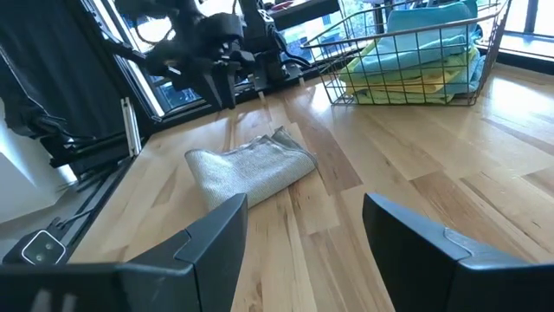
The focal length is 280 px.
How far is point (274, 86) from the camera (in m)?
0.721
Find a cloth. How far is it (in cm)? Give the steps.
Position in the image: (256, 169)
Edge pixels: (198, 184), (312, 155)
Size in the image = √((312 - 198)² + (184 - 155)²) = 118 px
Real size ≈ 15.8 cm
Distance = focal length · real size / size in the image = 280 · 15.8 / 118 = 37.5 cm
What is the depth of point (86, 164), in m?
0.750
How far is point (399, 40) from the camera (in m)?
0.421
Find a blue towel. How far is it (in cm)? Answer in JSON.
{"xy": [395, 55], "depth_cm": 42.7}
